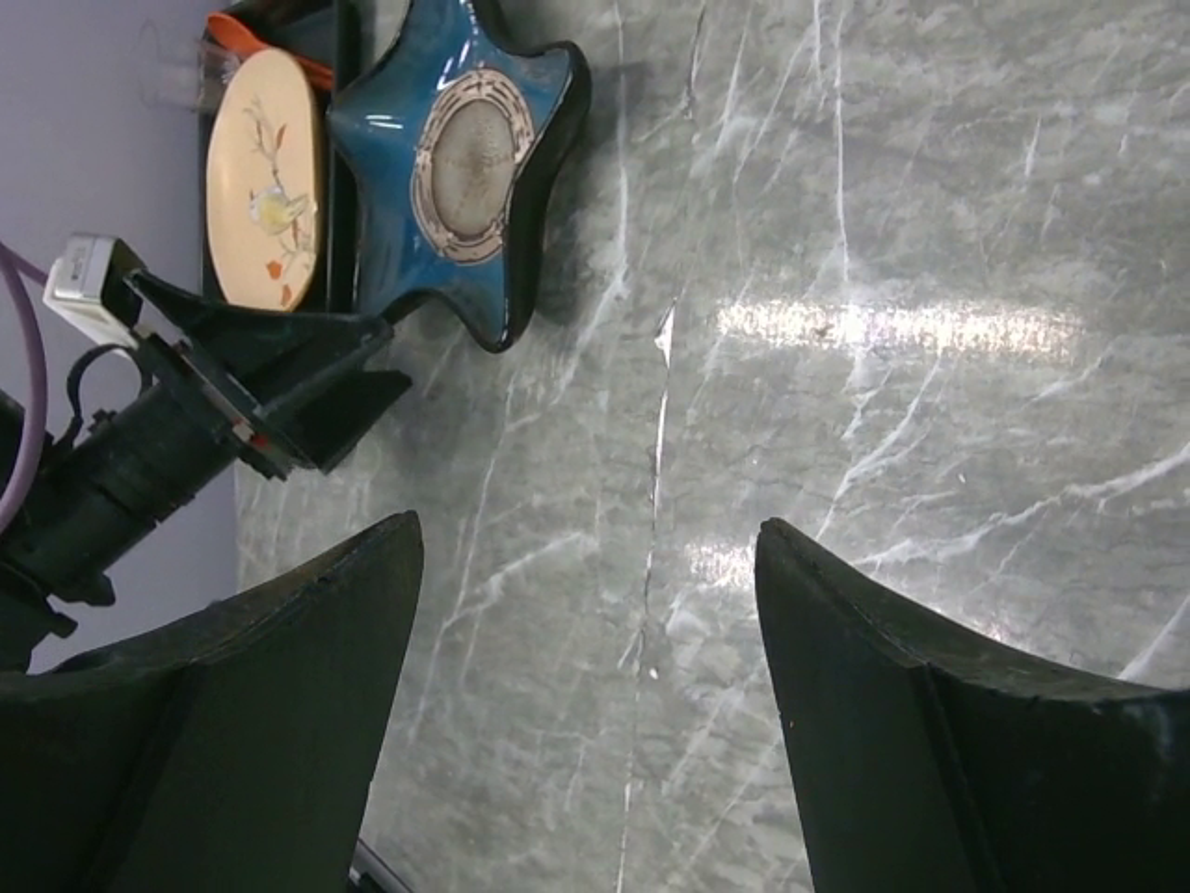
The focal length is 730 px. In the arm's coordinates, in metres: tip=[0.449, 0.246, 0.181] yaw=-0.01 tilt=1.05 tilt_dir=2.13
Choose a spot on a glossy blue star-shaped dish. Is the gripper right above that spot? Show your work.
Glossy blue star-shaped dish: at (456, 131)
Where the gripper would land: (904, 474)
Gap right in the picture ≈ -0.248 m
Gap up in the picture ≈ 0.182 m
Picture right, in the arm's axes = (cos(yaw), sin(yaw)) = (cos(-0.01), sin(-0.01)) = (1.000, -0.010)
Picture up, in the arm's axes = (-sin(yaw), cos(yaw)) = (0.010, 1.000)
Move = gap right * picture right + gap up * picture up = -0.248 * (1.000, -0.010) + 0.182 * (0.010, 1.000) = (-0.246, 0.184) m
New position = tip + move = (0.449, 0.246) + (-0.246, 0.184) = (0.203, 0.430) m
Length of the move = sqrt((-0.246)^2 + 0.184^2) = 0.307 m
Lined up (within 0.02 m)? 0.307 >= 0.02, so no
